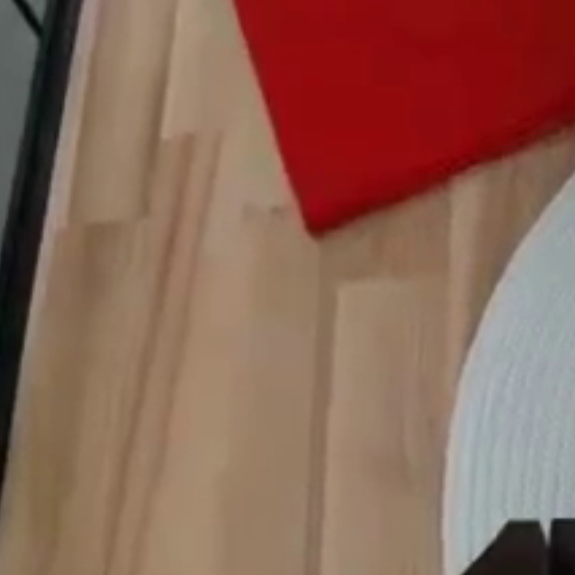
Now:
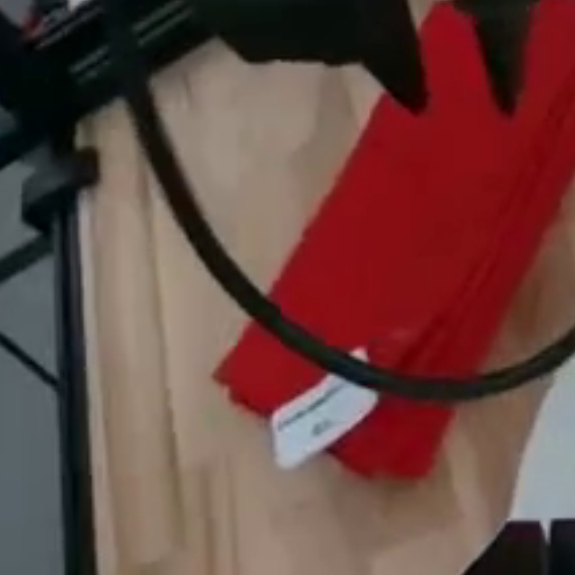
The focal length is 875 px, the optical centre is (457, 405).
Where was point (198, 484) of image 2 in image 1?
[177, 155]
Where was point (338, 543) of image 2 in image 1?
[311, 259]
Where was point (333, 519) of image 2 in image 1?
[312, 233]
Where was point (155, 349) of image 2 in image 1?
out of view
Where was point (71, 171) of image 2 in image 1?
out of view
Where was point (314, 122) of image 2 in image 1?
out of view
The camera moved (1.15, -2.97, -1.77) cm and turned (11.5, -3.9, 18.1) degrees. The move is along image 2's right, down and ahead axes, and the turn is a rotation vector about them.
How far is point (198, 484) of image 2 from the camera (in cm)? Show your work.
Match in image 1: (177, 155)
Lens distortion: small
Corrected for the turn = (177, 155) rotated by (-11.5, 3.9, -18.1) degrees = (213, 422)
Parallax in y = 422 - 484 = -62 px
Pixels from centre = 422 - 405 = 17 px
Depth = (focal length · move down - pixels from centre · move ahead) / parallax = (875 · (-2.97) - 17 · (-1.77)) / (-62) = (-2598.75 - (-30.09)) / (-62) = -2568.66 / (-62) = 41.4 cm
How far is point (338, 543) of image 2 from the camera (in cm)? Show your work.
Match in image 1: (311, 259)
Lens distortion: small
Corrected for the turn = (311, 259) rotated by (-11.5, 3.9, -18.1) degrees = (362, 476)
Parallax in y = 476 - 543 = -67 px
Pixels from centre = 476 - 405 = 71 px
Depth = (focal length · move down - pixels from centre · move ahead) / parallax = (875 · (-2.97) - 71 · (-1.77)) / (-67) = (-2598.75 - (-125.67)) / (-67) = -2473.08 / (-67) = 36.9 cm
